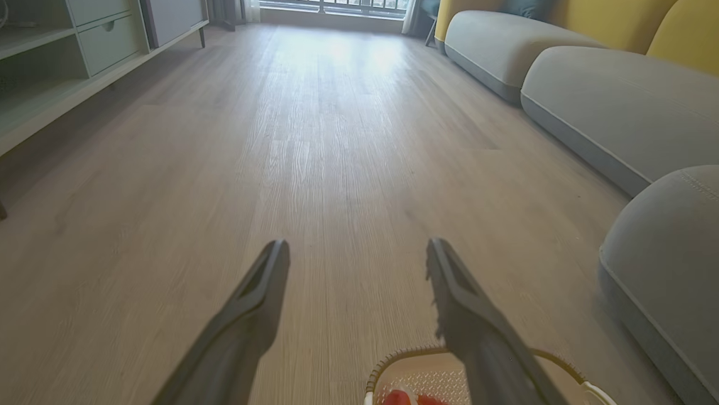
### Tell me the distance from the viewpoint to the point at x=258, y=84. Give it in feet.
roughly 6.0 feet

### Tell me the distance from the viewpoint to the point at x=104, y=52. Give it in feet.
roughly 4.0 feet

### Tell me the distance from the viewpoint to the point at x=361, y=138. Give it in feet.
roughly 4.5 feet

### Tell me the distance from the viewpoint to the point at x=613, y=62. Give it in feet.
roughly 4.2 feet

